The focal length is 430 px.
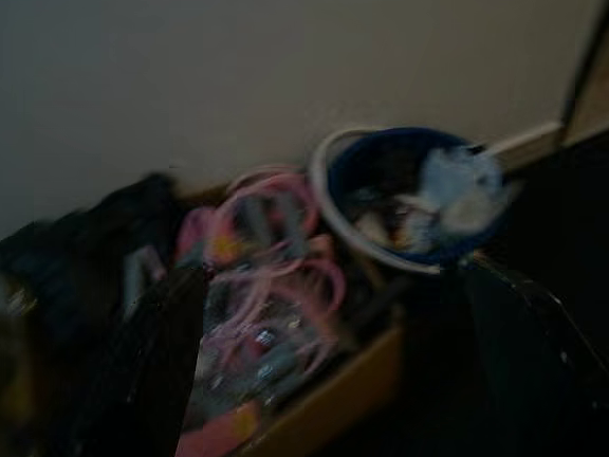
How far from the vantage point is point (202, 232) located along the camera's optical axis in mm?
670

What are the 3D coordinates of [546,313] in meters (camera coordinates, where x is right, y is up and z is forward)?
(0.044, -0.015, 0.078)

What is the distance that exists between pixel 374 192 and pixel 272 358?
1.268 feet

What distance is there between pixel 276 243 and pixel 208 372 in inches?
8.19

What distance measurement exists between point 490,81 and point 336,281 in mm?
560

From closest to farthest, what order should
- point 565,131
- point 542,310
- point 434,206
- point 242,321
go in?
point 542,310, point 242,321, point 434,206, point 565,131

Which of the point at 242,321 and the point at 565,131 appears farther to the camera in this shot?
the point at 565,131

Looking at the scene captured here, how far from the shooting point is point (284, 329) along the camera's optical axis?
618 millimetres

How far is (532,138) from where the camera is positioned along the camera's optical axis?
1.05 m

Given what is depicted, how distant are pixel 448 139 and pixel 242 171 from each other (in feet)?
1.31

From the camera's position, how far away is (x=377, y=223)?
0.76 metres

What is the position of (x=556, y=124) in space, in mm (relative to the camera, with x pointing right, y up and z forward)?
(641, 265, 1079)

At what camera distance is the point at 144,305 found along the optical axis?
0.281ft

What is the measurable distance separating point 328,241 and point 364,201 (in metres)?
0.15

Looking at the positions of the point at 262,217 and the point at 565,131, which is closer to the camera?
the point at 262,217

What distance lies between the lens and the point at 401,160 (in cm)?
82.2

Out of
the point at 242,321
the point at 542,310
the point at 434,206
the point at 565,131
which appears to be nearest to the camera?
the point at 542,310

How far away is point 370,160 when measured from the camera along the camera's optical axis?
0.84 meters

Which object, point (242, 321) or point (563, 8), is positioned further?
point (563, 8)

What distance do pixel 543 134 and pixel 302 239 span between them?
0.77m

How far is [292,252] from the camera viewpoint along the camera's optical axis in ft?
2.16

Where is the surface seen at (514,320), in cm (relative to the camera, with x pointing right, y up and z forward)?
(4.1, -1.8, 8.5)

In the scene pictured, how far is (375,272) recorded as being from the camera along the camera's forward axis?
2.203ft
